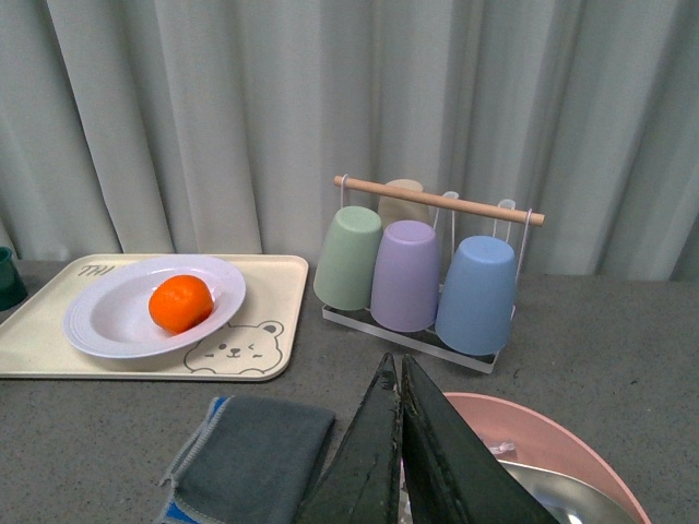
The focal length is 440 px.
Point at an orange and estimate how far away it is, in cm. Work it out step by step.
Position in the image: (180, 305)
Edges: (151, 317), (208, 289)
Size in the image = √((208 − 151)² + (317 − 289)²) = 64 px
Physical size ≈ 7.6 cm
Distance from the camera = focal length × physical size / size in the image = 440 × 7.6 / 64 = 52.2 cm
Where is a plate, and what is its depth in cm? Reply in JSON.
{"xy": [107, 322], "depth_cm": 56.5}
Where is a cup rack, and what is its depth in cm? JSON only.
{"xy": [423, 341], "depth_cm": 52.8}
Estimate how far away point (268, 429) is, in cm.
41.3
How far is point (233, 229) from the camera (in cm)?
69.4
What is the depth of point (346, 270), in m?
0.49
